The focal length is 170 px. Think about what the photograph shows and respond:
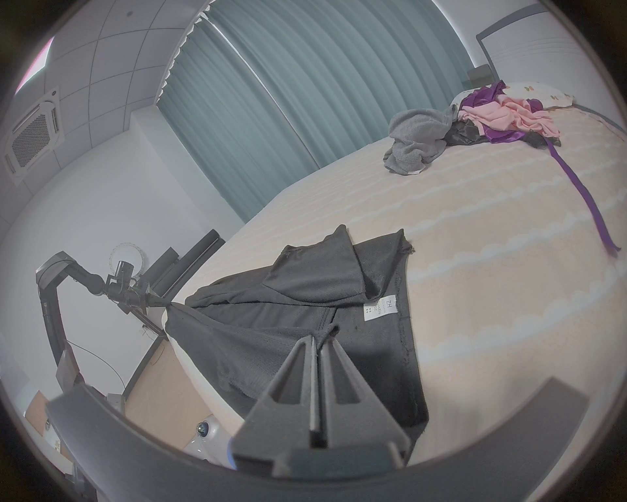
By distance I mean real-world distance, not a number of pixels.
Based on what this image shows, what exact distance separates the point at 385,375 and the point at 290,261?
0.733 ft

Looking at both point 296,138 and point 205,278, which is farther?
point 296,138

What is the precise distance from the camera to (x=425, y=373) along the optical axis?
8.4 centimetres

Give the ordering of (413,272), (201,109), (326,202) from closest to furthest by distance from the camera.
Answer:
(413,272) < (326,202) < (201,109)

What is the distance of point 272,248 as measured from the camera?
43.5 cm

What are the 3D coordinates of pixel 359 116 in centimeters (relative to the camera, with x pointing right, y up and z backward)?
(39.2, 113.6, -118.7)

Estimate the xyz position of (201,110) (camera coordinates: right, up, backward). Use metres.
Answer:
(-1.408, 1.766, -1.503)

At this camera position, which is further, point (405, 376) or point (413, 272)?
point (413, 272)

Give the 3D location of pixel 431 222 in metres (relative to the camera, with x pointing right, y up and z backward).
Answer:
(0.150, 0.035, -0.186)

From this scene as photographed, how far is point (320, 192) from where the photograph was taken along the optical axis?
1.992ft

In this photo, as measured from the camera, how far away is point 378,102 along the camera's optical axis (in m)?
1.052

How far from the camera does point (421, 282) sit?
140 millimetres

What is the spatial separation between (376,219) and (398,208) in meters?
0.041

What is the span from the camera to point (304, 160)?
1.643 meters

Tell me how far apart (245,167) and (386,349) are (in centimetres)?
235.5

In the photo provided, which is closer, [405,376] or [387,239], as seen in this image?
[405,376]

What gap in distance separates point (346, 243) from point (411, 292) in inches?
4.55

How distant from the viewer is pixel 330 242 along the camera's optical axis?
0.872ft

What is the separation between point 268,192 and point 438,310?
2266mm

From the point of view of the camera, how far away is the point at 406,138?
0.297 m

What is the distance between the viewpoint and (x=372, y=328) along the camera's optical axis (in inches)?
5.16

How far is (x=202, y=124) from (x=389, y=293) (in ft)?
8.915

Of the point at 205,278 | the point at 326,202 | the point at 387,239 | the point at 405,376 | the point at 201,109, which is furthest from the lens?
the point at 201,109
